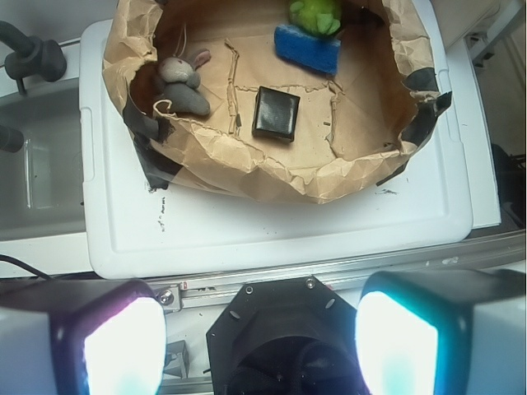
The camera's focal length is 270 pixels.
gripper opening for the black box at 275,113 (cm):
4.2
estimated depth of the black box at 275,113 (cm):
27.0
